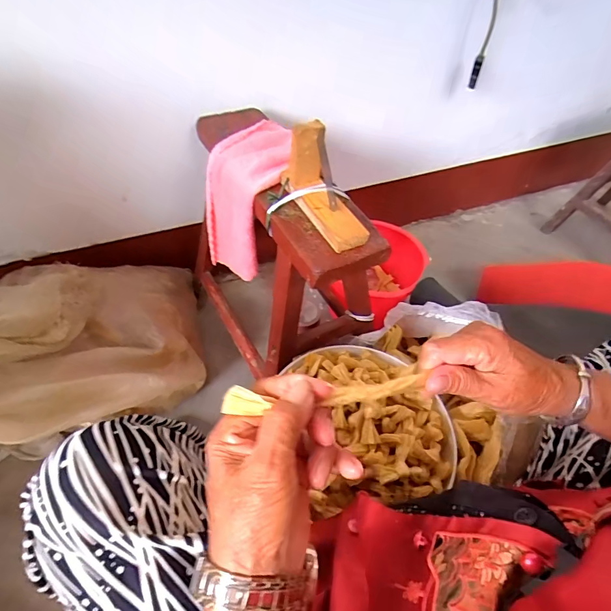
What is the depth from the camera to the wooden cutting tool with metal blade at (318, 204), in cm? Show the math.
Edges: (295, 125), (347, 250)
Actual size across the line of sight: about 17.0 cm
Size in the image = sqrt((347 - 295)^2 + (250 - 125)^2) = 135 px
Focal length: about 390 px
Distance = focal length * actual size / size in the image = 390 * 17.0 / 135 = 49.1 cm
